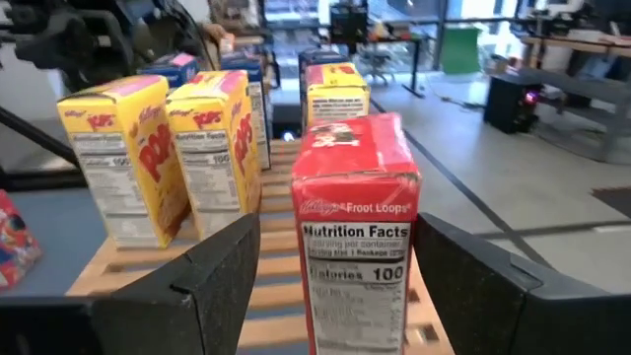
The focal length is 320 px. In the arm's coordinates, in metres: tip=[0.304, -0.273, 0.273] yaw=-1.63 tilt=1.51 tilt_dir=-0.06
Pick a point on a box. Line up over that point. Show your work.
Box: at (355, 232)
Going straight down, the gripper lands at: (342, 231)
Error right in the picture ≈ 0.003 m
Error up in the picture ≈ -0.006 m
Picture right, in the arm's axes = (cos(yaw), sin(yaw)) = (cos(-1.63), sin(-1.63)) = (-0.059, -0.998)
Picture up, in the arm's axes = (-sin(yaw), cos(yaw)) = (0.998, -0.059)
Move = error right · picture right + error up · picture up = 0.003 · (-0.059, -0.998) + (-0.006) · (0.998, -0.059) = (-0.006, -0.003) m
New position = tip + move = (0.304, -0.273) + (-0.006, -0.003) = (0.298, -0.276) m
Length of the move = √((-0.006)² + (-0.003)²) = 0.007 m
Lined up already (within 0.02 m)? 0.007 < 0.02, so yes
